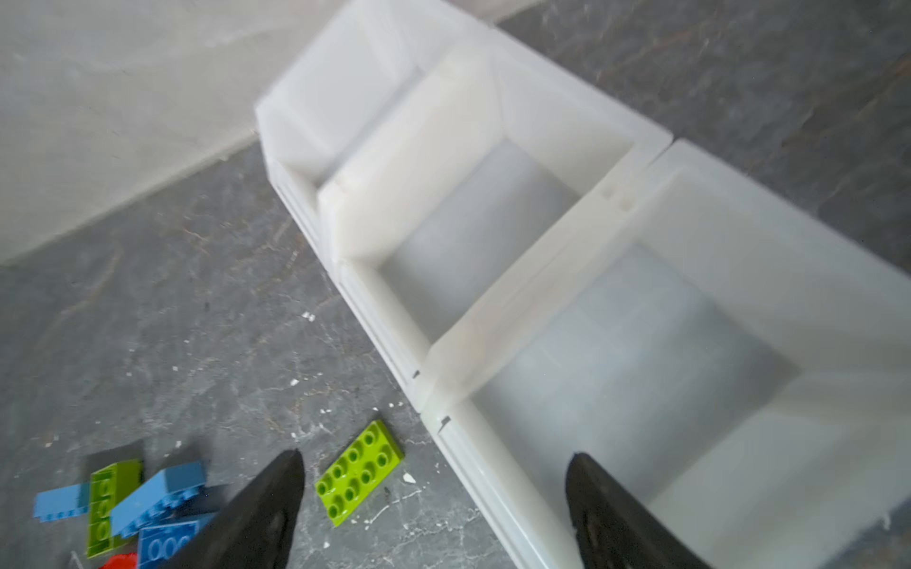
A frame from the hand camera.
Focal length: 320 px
> Asked to hand over the right-hand one of the two as seen in the picture, which would you give, the small green brick at pixel (371, 457) or the blue brick at pixel (175, 484)? Format: JSON
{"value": "the small green brick"}
> If this camera image were flipped horizontally once, which side of the small green brick at pixel (371, 457) would the blue brick at pixel (175, 484) be on: right or left? Format: JSON
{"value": "right"}
